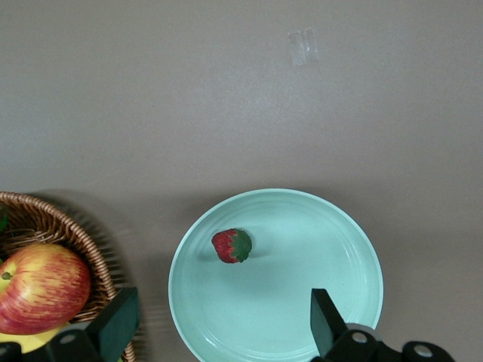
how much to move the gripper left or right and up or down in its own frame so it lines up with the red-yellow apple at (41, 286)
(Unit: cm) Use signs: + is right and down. -14.9, 2.4
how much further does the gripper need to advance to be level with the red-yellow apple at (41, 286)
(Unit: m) 0.062
